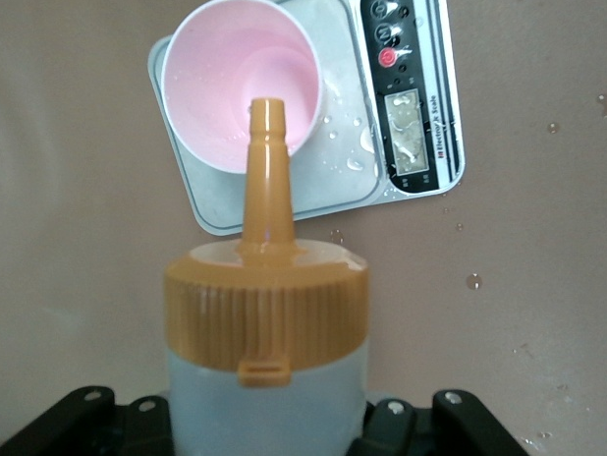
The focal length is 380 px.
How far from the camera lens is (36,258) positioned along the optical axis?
1.253 feet

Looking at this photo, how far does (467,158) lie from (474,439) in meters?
0.226

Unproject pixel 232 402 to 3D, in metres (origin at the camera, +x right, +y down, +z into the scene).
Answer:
(-0.014, 0.035, 0.075)

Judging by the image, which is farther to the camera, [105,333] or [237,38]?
[105,333]

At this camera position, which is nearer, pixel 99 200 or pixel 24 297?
pixel 99 200

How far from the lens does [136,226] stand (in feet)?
1.137

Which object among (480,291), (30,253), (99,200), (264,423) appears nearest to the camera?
(264,423)

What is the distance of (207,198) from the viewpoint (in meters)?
0.283

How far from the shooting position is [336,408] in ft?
0.293

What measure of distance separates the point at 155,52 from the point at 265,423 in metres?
0.263

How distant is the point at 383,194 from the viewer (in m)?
0.270

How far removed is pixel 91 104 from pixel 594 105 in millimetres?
379

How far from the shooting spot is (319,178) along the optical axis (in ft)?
0.857

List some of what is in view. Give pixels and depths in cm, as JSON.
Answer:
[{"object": "scale", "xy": [413, 112], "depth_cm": 25.3}, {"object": "cup", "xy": [239, 83], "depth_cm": 23.6}, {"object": "sauce bottle", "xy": [267, 387], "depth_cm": 7.4}]

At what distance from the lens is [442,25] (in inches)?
9.31

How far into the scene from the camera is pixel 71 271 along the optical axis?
37.7 centimetres

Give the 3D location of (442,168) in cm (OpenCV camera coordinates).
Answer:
(9.5, -4.1, 25.8)

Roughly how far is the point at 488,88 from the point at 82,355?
0.457 meters
